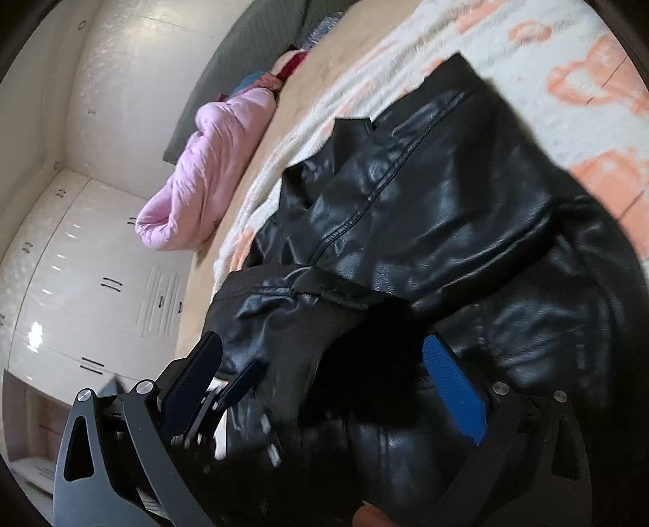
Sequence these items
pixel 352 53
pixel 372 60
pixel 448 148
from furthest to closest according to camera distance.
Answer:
pixel 352 53, pixel 372 60, pixel 448 148

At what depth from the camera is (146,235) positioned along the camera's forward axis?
967 millimetres

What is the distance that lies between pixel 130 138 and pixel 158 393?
2.887 metres

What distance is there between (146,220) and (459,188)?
1311mm

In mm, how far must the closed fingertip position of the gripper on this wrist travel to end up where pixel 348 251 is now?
101

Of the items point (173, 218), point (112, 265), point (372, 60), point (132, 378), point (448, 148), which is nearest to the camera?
point (448, 148)

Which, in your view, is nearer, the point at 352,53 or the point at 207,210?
the point at 352,53

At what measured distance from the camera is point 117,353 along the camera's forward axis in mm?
1506

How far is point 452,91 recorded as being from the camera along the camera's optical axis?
14.5 centimetres

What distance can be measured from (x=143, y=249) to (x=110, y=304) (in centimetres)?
72.9

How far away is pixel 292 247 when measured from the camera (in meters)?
0.285

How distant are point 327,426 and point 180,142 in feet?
7.943

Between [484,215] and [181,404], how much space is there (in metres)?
0.171

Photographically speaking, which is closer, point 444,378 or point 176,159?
point 444,378

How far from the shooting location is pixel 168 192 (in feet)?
3.397

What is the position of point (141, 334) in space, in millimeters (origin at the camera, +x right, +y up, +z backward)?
(-1653, -627, -1759)

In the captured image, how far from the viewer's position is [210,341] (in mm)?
102

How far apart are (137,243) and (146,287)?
1.719 ft

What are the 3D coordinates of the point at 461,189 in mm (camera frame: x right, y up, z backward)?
(84, 47, -129)

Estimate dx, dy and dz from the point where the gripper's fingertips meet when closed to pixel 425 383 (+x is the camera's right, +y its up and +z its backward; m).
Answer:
(0.061, -0.035, 0.000)

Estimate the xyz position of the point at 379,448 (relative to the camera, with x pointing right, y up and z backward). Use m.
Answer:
(0.038, -0.121, -0.129)

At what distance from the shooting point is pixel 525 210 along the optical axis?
98 millimetres

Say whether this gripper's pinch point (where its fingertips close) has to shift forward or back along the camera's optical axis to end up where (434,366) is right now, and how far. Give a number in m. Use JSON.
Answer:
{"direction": "back", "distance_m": 0.028}

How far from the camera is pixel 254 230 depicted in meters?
0.495

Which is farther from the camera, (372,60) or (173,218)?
(173,218)

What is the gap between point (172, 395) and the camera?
6.5 centimetres

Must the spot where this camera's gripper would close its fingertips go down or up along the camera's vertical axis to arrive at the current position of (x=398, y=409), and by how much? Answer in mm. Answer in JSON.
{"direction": "down", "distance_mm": 56}
